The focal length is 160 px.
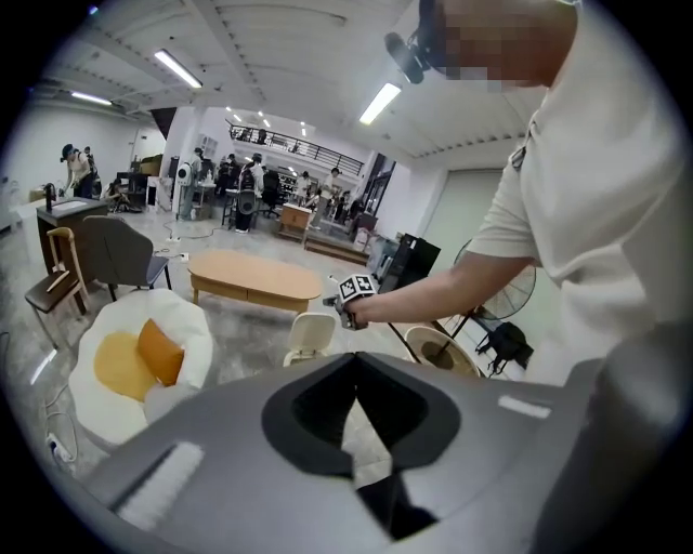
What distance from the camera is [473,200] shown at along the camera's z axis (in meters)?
2.13

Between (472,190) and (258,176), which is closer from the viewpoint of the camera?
(472,190)

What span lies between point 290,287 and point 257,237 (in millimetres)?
2533

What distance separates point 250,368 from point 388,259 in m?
2.59

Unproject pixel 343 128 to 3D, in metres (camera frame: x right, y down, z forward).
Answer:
(-0.109, -3.123, 2.785)

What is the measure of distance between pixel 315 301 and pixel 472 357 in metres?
1.96

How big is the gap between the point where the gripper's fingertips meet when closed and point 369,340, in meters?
1.55

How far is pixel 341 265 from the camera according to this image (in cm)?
316.0

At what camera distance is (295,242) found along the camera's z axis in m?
3.49

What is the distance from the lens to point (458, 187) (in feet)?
8.05

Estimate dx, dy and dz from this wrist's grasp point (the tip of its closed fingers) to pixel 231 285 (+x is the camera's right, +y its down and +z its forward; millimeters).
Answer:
(-718, 12, 749)

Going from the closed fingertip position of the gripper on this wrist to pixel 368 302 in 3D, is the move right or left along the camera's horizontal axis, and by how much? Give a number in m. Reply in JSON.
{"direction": "right", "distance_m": 0.046}

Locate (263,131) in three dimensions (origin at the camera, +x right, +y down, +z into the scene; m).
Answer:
(-3.186, -5.360, 4.506)

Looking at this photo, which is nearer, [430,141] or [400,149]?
[430,141]

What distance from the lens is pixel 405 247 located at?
213.0 centimetres

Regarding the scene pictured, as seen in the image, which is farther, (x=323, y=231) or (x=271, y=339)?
(x=323, y=231)

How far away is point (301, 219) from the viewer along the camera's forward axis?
3287 millimetres

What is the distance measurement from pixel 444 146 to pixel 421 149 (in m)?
0.62

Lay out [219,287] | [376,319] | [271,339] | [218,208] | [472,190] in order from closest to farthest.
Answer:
1. [376,319]
2. [219,287]
3. [271,339]
4. [472,190]
5. [218,208]

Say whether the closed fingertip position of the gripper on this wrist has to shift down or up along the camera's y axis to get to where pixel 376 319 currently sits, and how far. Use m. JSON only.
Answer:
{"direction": "down", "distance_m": 0.069}

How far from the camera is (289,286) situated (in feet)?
3.55

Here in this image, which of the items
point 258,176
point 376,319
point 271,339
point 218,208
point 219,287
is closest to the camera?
point 376,319

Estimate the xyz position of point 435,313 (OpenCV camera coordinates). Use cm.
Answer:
(19.4, 8.7, 33.4)

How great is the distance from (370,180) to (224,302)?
6453 millimetres

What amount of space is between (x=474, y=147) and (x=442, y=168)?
840 millimetres

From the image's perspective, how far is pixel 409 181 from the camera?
3727mm

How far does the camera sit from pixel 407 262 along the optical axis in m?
2.00
